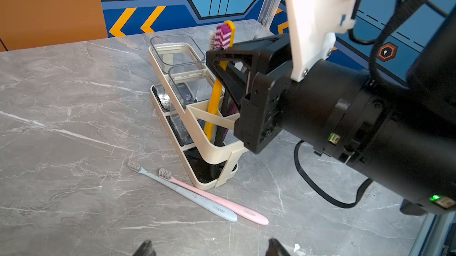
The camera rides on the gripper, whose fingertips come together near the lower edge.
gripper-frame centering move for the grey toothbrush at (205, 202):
left by 1.0 cm and down by 12.3 cm
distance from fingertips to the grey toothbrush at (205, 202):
20.0 cm
